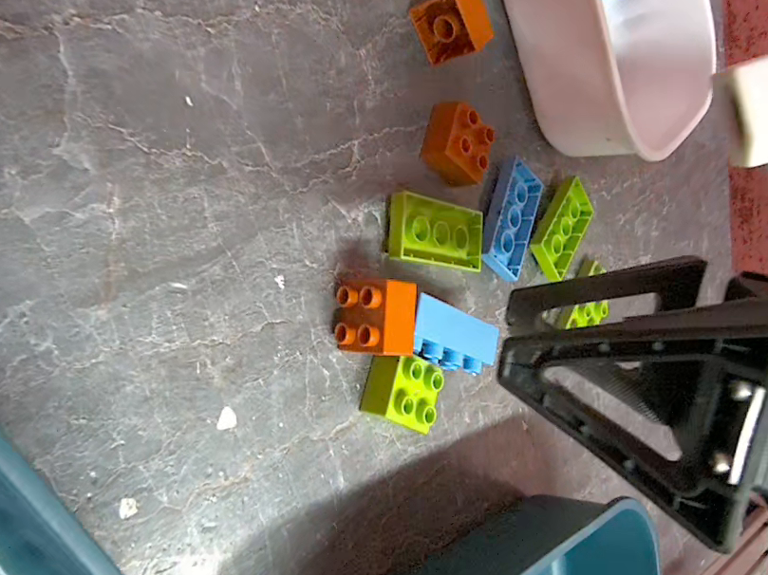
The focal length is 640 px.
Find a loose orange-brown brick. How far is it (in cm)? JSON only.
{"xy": [374, 317], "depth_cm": 28.9}
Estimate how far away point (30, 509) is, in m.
0.15
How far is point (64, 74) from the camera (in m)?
0.22
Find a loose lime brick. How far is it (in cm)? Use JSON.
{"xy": [404, 393], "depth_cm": 30.8}
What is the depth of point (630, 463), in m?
0.20
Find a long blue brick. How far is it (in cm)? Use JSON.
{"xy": [455, 341], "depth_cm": 31.6}
